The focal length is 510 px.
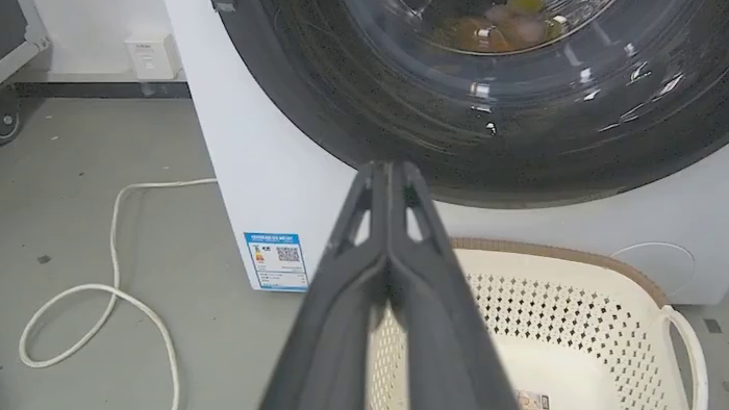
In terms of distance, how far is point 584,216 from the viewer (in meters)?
0.555

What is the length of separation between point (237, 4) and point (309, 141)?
0.165m

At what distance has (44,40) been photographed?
112.0 cm

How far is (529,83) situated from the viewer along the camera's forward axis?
0.472 m

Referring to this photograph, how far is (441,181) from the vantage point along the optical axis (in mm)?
486

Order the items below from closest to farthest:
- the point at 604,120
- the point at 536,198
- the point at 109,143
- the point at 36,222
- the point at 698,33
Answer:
the point at 698,33, the point at 604,120, the point at 536,198, the point at 36,222, the point at 109,143

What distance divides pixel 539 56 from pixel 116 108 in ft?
3.403

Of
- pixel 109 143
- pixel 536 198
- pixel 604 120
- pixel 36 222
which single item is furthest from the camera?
pixel 109 143

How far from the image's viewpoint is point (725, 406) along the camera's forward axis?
57.7 centimetres

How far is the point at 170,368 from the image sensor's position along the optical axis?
26.94 inches

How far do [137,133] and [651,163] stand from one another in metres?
0.994

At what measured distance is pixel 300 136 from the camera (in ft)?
1.735

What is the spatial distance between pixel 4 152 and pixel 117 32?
34.3 centimetres

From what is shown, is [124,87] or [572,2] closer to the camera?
[572,2]

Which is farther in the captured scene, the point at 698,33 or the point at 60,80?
the point at 60,80

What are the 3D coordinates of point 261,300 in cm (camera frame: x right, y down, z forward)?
(-14.3, 13.3, 74.5)

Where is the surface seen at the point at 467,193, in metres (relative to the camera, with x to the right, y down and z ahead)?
(0.100, -0.011, 0.491)

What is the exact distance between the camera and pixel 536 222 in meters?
0.570

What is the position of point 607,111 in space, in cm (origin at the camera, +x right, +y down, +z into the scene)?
(21.2, -8.0, 42.4)

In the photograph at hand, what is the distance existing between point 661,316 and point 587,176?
0.561ft

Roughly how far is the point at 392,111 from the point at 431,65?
0.219ft

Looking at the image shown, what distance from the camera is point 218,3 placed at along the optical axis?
40.1 cm

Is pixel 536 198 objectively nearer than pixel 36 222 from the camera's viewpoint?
Yes
